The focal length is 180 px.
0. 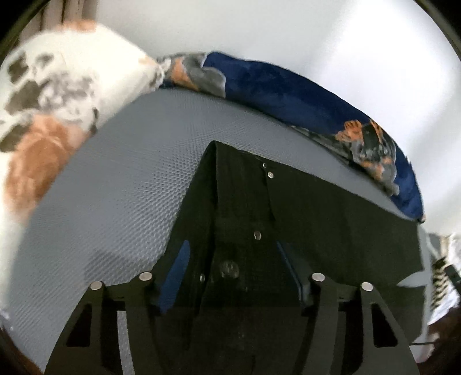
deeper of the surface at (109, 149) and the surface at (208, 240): surface at (109, 149)
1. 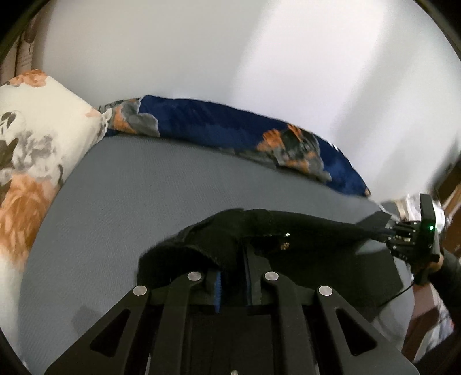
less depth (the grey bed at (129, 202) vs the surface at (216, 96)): grey bed at (129, 202)
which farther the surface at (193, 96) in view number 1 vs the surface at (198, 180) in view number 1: surface at (193, 96) in view number 1
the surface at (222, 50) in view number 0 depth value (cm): 33.1
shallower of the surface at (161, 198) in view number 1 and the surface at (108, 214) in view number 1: surface at (108, 214) in view number 1
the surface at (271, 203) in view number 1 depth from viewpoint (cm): 38.8
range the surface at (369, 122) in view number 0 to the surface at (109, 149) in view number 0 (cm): 52.7
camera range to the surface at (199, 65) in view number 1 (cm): 37.9
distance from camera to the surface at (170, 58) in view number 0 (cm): 30.8
